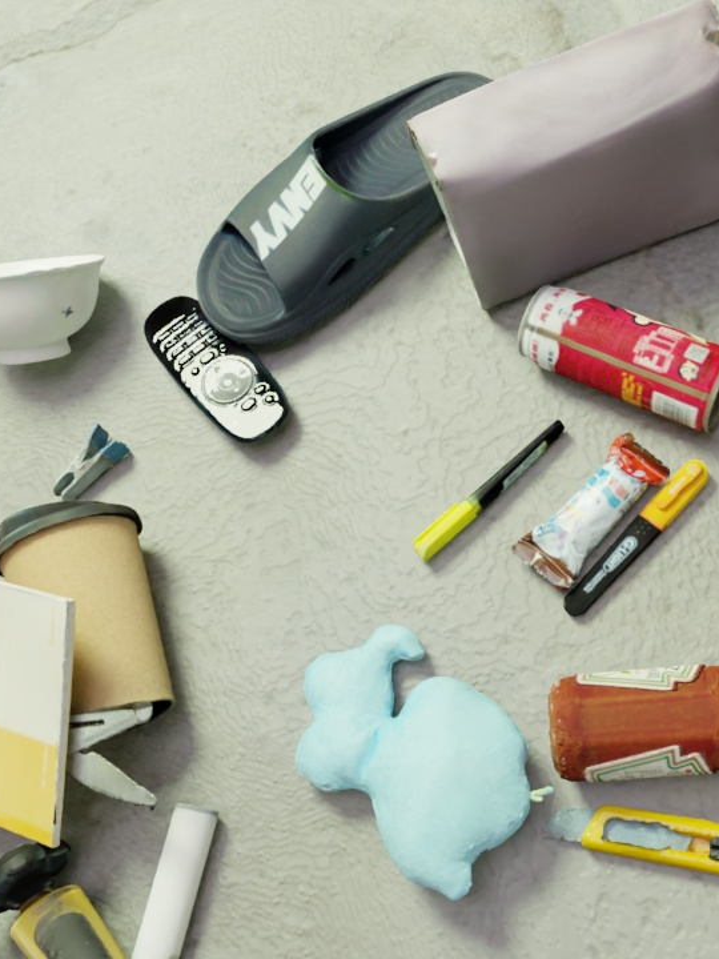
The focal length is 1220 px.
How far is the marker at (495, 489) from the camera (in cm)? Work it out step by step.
Edges: (417, 554), (561, 422)
True size parallel to the image plane ≈ 12.2 cm
Apparent size = √((561 − 417)² + (554 − 422)²) = 195 px
Distance from the camera = focal length × true size ÷ apparent size = 1220 × 12.2 ÷ 195 = 76.3 cm
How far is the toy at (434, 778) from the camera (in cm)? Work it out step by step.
Edges: (316, 657), (505, 841)
True size parallel to the image plane ≈ 15.1 cm
Apparent size = √((505 − 316)² + (841 − 657)²) = 264 px
Distance from the camera = focal length × true size ÷ apparent size = 1220 × 15.1 ÷ 264 = 69.8 cm
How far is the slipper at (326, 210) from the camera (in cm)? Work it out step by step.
Edges: (214, 327), (486, 77)
True size parallel to the image plane ≈ 25.2 cm
Apparent size = √((486 − 214)² + (327 − 77)²) = 369 px
Distance from the camera = focal length × true size ÷ apparent size = 1220 × 25.2 ÷ 369 = 83.3 cm
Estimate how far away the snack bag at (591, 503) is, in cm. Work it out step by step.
Edges: (648, 452), (536, 572)
True size parallel to the image plane ≈ 10.0 cm
Apparent size = √((648 − 536)² + (572 − 452)²) = 164 px
Distance from the camera = focal length × true size ÷ apparent size = 1220 × 10.0 ÷ 164 = 74.4 cm
